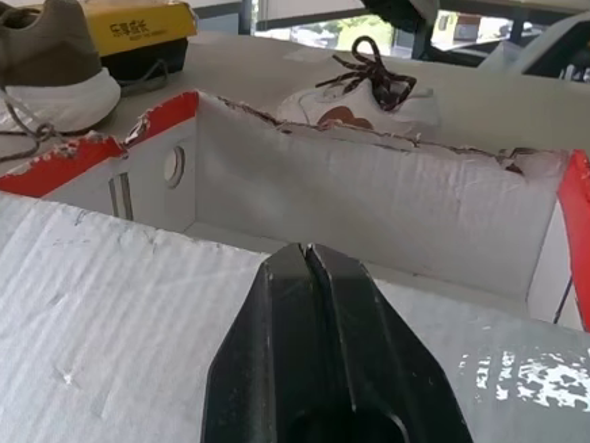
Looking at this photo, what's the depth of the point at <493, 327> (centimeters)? 11.2cm, roughly.
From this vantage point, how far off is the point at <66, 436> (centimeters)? Close to 10.1cm.
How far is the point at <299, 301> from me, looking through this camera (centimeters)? I'd say 7.3cm.
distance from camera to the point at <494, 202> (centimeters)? Around 25.0cm.
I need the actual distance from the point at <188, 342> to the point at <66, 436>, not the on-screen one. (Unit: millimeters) Looks like 30mm.
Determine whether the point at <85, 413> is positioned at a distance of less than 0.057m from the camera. no
